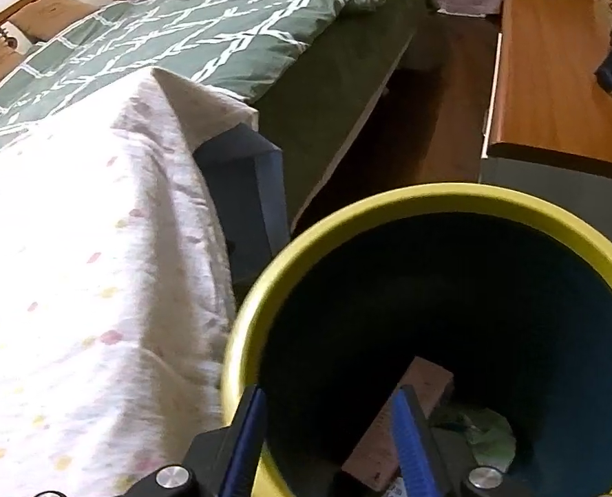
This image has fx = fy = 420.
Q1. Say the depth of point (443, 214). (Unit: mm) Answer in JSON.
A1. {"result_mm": 261}

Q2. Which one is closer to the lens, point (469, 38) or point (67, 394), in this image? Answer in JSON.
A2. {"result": "point (67, 394)"}

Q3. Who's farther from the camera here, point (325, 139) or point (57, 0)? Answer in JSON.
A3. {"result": "point (57, 0)"}

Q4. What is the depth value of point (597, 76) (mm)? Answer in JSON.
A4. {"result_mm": 534}

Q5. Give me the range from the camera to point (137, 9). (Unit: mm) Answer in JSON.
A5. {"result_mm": 1973}

